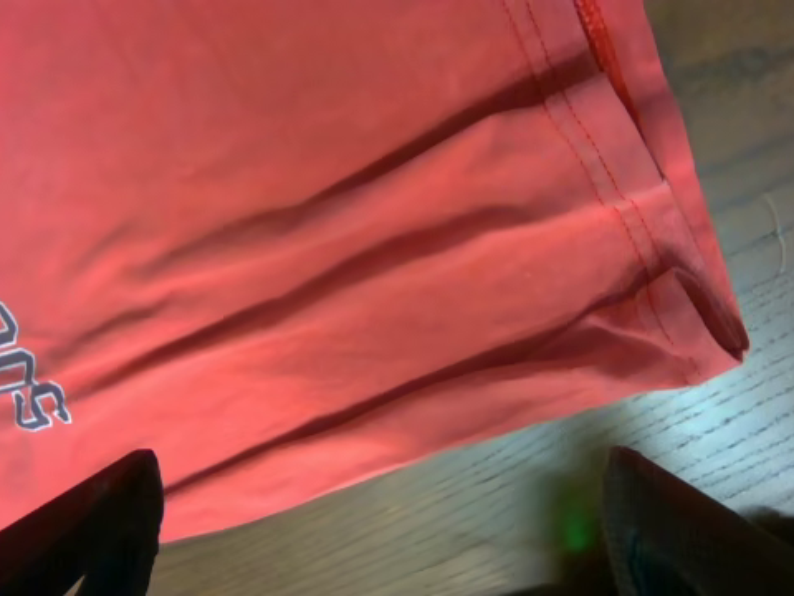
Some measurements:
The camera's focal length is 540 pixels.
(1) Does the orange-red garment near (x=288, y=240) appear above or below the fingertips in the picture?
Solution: above
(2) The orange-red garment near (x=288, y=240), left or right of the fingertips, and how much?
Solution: left by 1.6 inches
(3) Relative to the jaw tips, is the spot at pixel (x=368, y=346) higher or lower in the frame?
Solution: higher
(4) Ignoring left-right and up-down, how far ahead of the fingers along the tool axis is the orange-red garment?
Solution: 6.0 inches
